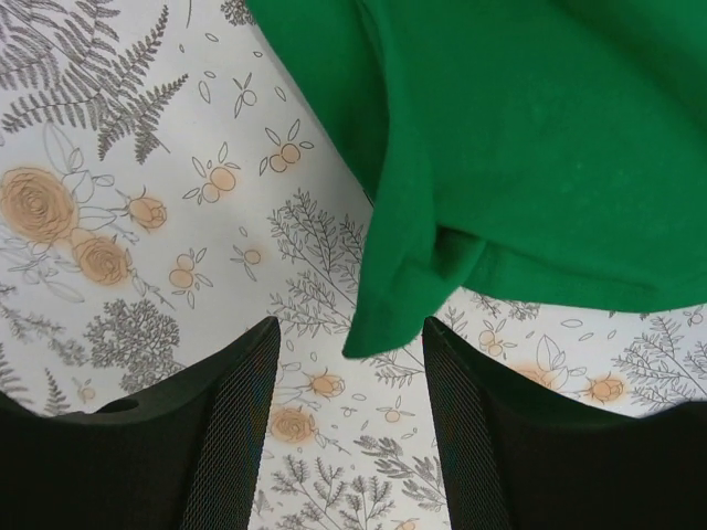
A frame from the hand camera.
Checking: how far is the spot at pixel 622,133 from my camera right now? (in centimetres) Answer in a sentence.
Seen from the camera, the spot at pixel 622,133 lies at a depth of 20.8 cm.
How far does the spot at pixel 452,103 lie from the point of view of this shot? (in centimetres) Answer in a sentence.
From the viewpoint of this photo, the spot at pixel 452,103 is 20.3 cm away.
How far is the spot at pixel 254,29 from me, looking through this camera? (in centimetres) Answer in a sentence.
In this image, the depth of the spot at pixel 254,29 is roughly 19.3 cm.
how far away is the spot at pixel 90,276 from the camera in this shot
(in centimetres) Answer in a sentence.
The spot at pixel 90,276 has a depth from the camera of 23.6 cm.
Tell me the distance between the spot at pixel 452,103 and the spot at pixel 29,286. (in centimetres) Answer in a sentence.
The real-world distance between the spot at pixel 452,103 and the spot at pixel 29,286 is approximately 24.5 cm.
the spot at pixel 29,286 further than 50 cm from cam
no
